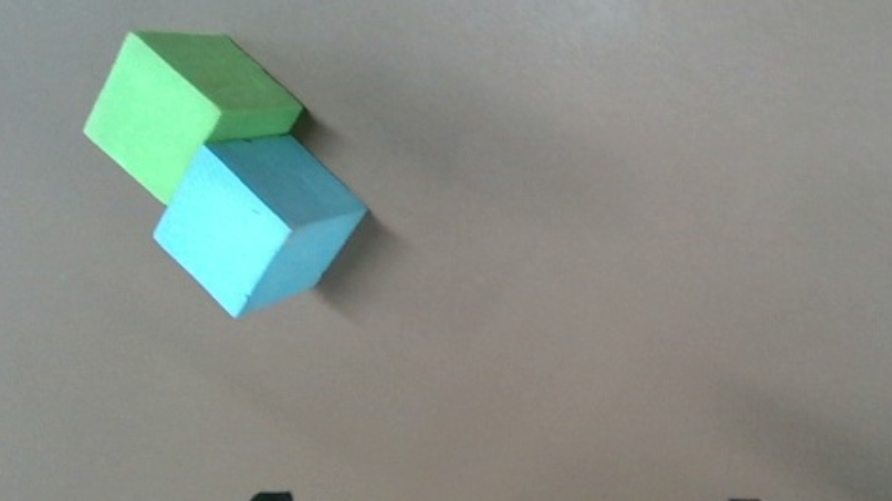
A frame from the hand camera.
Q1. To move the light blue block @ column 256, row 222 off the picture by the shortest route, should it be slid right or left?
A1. left

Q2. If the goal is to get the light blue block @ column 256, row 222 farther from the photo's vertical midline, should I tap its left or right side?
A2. right

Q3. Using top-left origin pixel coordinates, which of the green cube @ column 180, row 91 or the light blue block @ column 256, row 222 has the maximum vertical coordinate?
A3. the light blue block

